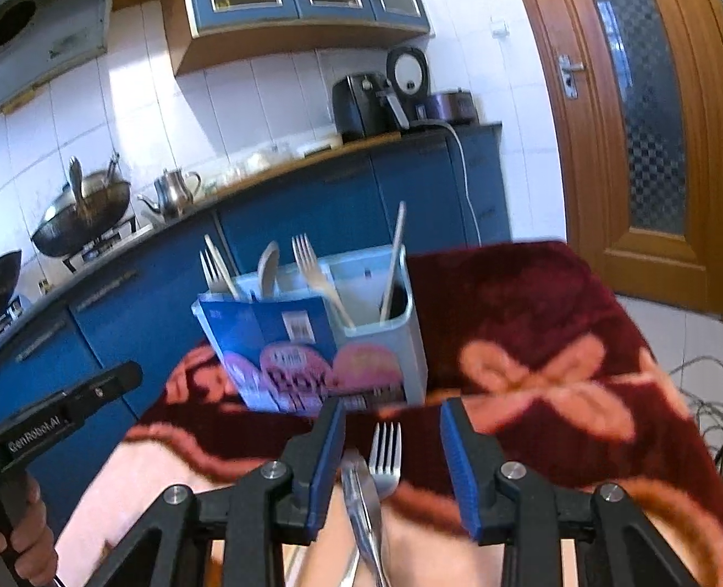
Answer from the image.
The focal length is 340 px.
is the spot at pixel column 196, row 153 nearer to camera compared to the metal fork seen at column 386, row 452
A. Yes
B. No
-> B
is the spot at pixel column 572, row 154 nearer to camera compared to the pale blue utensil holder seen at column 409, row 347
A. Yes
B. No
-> B
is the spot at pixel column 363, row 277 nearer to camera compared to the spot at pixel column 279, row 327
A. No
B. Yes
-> A
